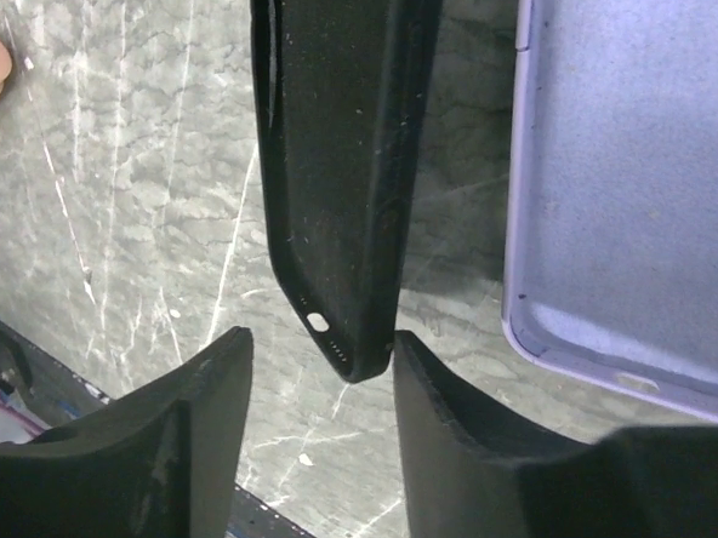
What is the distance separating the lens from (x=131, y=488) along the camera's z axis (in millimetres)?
65

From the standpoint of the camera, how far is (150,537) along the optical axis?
0.071 metres

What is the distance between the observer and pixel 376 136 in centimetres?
10.4

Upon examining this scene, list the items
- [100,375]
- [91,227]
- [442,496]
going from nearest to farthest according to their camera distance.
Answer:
[442,496]
[91,227]
[100,375]

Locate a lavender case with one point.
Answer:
(666,202)

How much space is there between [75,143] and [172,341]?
0.388 feet

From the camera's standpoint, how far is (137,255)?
27.7 centimetres

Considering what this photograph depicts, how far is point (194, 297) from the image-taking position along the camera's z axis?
0.266 metres

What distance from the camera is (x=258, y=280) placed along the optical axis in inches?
9.07

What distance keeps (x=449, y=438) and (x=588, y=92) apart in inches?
3.56

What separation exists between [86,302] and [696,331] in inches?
13.36

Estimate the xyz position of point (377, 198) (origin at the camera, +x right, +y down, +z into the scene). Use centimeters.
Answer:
(0.4, -1.5, 11.1)

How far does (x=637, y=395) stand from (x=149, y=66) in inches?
8.03

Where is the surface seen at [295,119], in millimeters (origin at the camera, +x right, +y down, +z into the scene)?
(-20, -45, 160)

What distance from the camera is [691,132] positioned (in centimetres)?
11.6

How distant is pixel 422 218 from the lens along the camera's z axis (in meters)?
0.169

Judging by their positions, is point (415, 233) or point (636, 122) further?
point (415, 233)

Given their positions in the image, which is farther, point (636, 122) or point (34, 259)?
point (34, 259)
